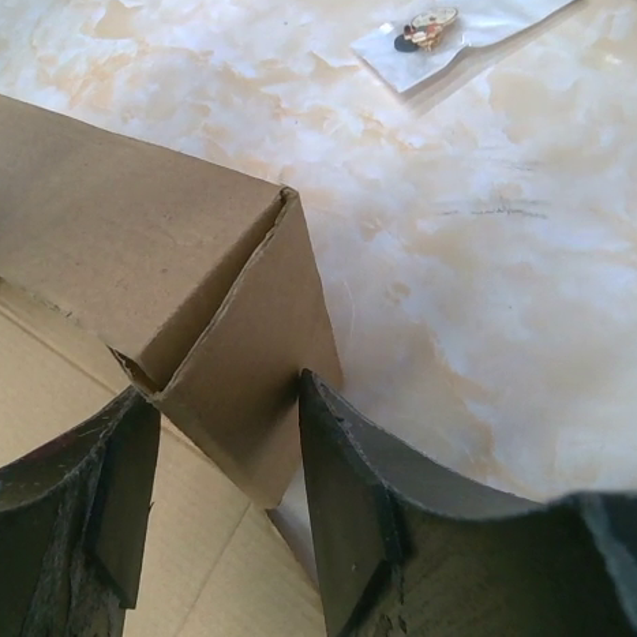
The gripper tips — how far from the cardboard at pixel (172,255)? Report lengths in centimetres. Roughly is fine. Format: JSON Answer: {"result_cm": 5}
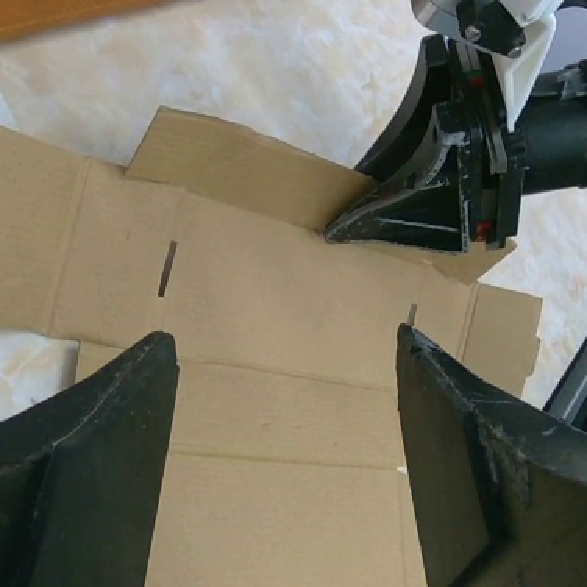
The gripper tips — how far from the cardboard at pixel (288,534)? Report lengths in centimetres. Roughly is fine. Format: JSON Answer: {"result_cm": 22}
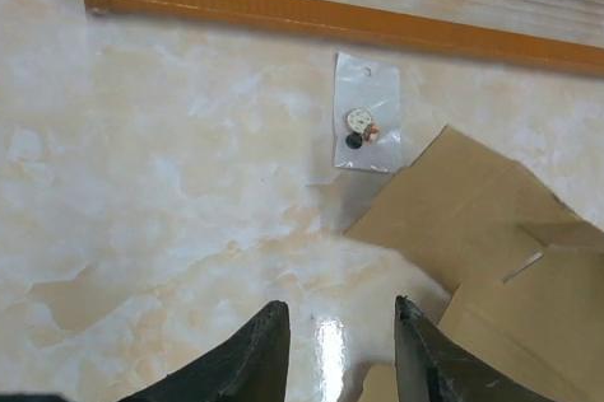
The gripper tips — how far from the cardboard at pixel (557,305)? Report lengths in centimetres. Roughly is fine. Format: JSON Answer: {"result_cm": 21}
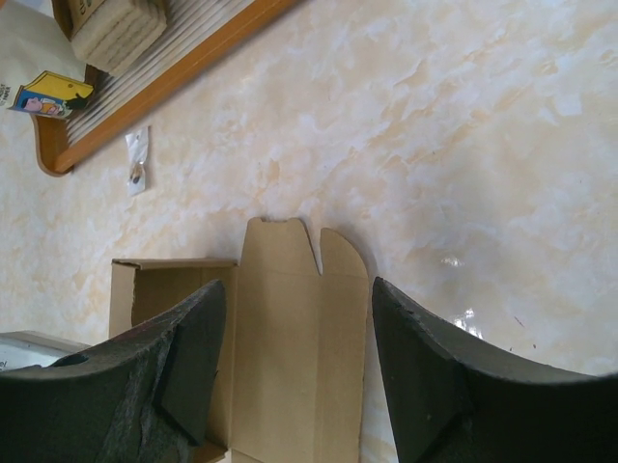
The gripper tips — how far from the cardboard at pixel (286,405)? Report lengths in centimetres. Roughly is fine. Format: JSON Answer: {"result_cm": 21}
